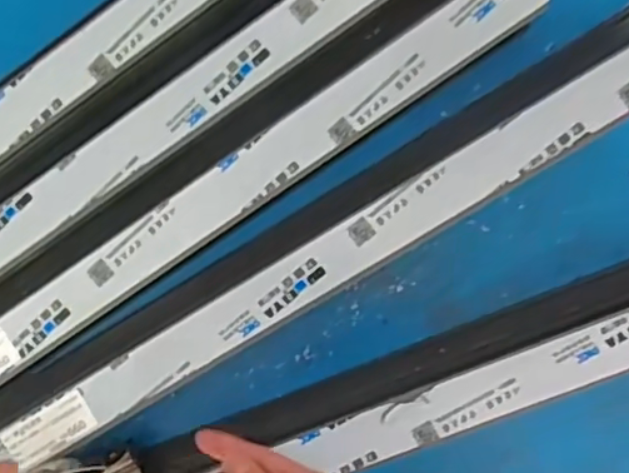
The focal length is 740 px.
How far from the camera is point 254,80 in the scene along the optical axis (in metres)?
0.525

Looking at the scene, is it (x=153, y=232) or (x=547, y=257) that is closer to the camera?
(x=153, y=232)

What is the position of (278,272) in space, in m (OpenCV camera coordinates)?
(-0.026, 0.026, 0.517)

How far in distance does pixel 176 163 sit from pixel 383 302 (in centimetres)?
18.3

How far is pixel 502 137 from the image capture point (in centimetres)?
52.4

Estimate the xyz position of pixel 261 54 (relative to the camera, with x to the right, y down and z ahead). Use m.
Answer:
(-0.038, -0.122, 0.527)

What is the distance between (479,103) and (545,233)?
0.346 feet

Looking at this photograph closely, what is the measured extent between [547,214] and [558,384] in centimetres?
12.7

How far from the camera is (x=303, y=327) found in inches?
22.25

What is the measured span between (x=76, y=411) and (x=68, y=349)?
0.047 metres

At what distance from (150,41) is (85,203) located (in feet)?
0.395

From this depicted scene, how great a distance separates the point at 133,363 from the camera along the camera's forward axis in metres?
0.513

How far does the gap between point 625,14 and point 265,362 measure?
13.95 inches

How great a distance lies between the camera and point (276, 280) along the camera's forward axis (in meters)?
0.516

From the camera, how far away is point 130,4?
529mm

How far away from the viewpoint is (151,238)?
0.519 m

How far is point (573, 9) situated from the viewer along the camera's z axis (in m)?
0.582

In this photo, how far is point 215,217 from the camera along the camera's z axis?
521 mm

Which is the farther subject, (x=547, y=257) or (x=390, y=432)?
(x=547, y=257)

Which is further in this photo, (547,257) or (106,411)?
(547,257)

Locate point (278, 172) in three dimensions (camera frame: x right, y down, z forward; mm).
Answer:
(-26, -43, 520)
